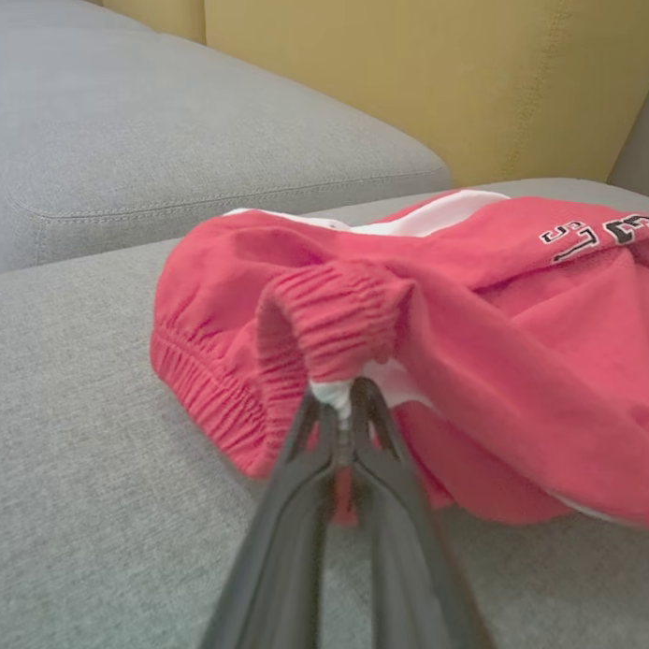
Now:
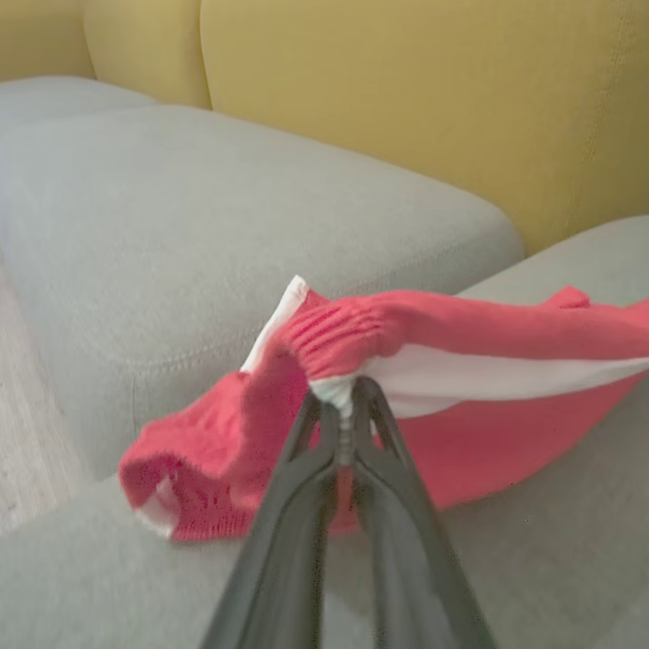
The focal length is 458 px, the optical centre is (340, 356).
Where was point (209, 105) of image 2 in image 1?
[202, 40]
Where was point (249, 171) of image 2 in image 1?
[209, 87]
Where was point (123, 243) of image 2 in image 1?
[66, 121]
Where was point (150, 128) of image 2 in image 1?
[131, 45]
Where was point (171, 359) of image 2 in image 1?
[80, 214]
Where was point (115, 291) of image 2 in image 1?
[45, 155]
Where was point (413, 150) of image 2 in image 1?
[377, 98]
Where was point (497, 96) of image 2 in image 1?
[453, 50]
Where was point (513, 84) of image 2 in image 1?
[467, 38]
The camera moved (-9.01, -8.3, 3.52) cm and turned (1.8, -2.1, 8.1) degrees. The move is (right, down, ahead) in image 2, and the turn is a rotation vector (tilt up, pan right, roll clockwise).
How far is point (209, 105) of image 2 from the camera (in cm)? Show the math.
In image 1: (202, 40)
Lens distortion: too large to triangulate
Estimated depth ≈ 130.0 cm
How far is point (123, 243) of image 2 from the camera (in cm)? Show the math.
In image 1: (66, 121)
Lens distortion: too large to triangulate
Estimated depth ≈ 48.7 cm
